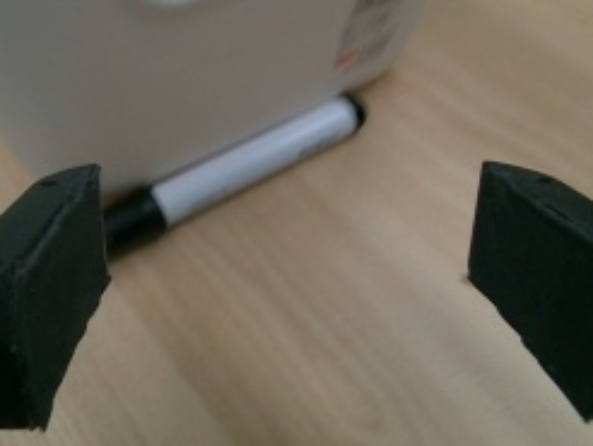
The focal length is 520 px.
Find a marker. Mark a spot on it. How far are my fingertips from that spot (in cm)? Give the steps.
Where the fingertips would meet: at (283, 196), depth ≈ 11.2 cm
Marker: at (189, 191), depth ≈ 17.6 cm
Ahead = object depth - fingertip depth = 17.6 - 11.2 = 6.4 cm
Right of the fingertips ≈ -2.7 cm
Down from the fingertips ≈ 0.3 cm
Total distance = √(ahead² + right² + down²) = √(6.4² + (-2.7)² + 0.3²) = 7.0 cm
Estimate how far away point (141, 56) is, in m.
0.128
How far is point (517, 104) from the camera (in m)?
0.223
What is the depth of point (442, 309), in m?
0.170
